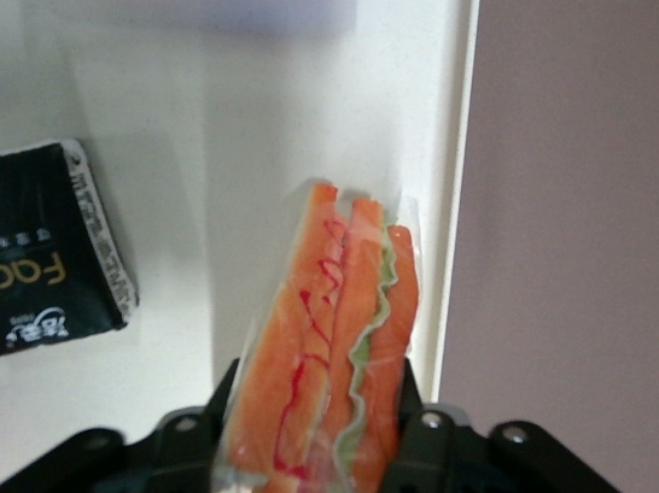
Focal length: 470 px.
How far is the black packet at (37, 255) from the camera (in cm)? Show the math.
Real size ≈ 7.0 cm
Edges: (14, 152), (58, 342)
Size in pixels = √((58 - 14)² + (342 - 152)²) = 195 px
Distance from the camera = focal length × real size / size in pixels = 470 × 7.0 / 195 = 16.9 cm
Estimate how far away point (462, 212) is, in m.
0.21
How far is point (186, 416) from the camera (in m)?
0.11
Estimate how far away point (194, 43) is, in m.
0.18
